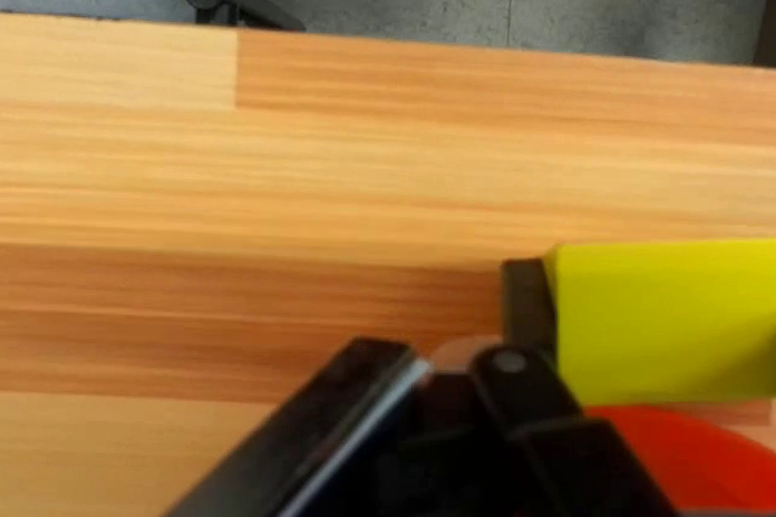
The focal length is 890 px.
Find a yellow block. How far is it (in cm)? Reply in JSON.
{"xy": [679, 322], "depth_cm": 15.0}
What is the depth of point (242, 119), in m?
0.185
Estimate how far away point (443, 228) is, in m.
0.190
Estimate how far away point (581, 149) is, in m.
0.191
